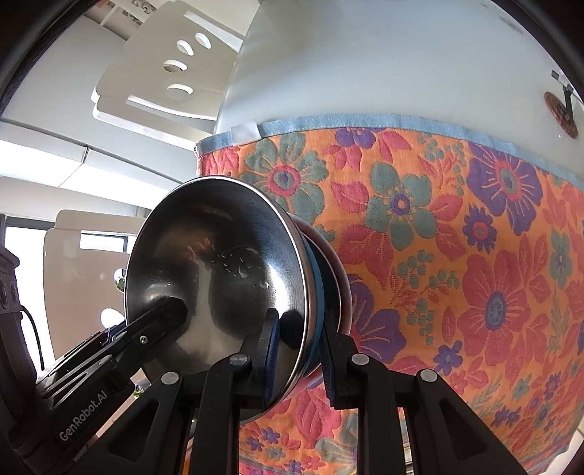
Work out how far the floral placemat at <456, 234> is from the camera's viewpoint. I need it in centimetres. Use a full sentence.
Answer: The floral placemat at <456, 234> lies at roughly 16.3 centimetres from the camera.
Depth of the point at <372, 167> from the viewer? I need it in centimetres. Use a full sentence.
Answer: Seen from the camera, the point at <372, 167> lies at a depth of 18.8 centimetres.
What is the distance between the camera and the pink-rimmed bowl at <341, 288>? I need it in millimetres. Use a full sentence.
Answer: Looking through the camera, the pink-rimmed bowl at <341, 288> is about 126 millimetres away.
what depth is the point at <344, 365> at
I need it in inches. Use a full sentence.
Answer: The range from the camera to the point at <344, 365> is 3.0 inches.
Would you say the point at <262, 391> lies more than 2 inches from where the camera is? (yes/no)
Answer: Yes.
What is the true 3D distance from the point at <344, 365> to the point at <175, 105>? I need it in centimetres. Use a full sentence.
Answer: The Euclidean distance from the point at <344, 365> to the point at <175, 105> measures 40.8 centimetres.
